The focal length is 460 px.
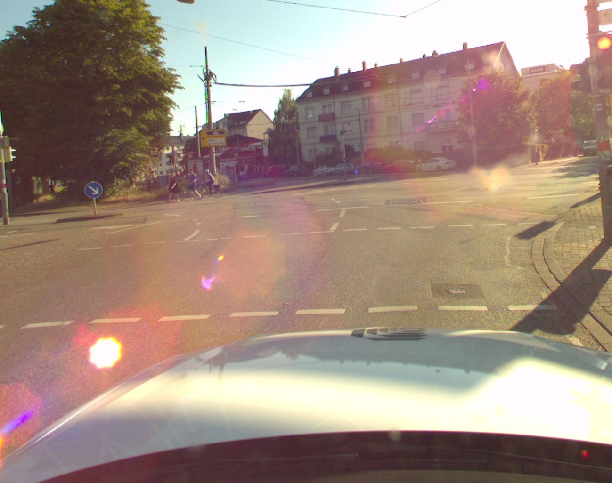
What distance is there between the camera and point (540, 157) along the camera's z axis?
138 ft

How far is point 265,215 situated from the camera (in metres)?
13.4

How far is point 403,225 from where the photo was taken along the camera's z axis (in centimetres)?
948

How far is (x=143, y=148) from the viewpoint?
3349 centimetres

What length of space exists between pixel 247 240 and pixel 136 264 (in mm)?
2040

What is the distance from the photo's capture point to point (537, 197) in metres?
12.3

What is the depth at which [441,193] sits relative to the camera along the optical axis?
15.4 m

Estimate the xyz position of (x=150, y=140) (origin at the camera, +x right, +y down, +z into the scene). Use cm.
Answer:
(-1067, -715, 3377)

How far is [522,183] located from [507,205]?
20.0ft

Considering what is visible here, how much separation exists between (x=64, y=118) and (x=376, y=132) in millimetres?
48849

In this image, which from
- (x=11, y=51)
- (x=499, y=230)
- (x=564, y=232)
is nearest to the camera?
(x=564, y=232)

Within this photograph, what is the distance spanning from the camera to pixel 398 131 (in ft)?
226

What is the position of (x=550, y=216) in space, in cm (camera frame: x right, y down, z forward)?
(526, -47, 916)

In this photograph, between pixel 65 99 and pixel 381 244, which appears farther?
pixel 65 99

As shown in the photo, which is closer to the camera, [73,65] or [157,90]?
[73,65]

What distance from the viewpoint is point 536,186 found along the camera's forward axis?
1520 centimetres

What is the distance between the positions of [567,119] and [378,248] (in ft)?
250

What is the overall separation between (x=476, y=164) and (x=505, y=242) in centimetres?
3795

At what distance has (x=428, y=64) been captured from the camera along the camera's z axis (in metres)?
67.7

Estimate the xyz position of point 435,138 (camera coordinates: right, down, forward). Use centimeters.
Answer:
(1957, -1497, 6509)

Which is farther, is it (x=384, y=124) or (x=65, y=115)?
(x=384, y=124)

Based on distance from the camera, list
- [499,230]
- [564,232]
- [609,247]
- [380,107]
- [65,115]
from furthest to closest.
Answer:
[380,107]
[65,115]
[499,230]
[564,232]
[609,247]

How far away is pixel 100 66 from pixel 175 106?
5778 mm
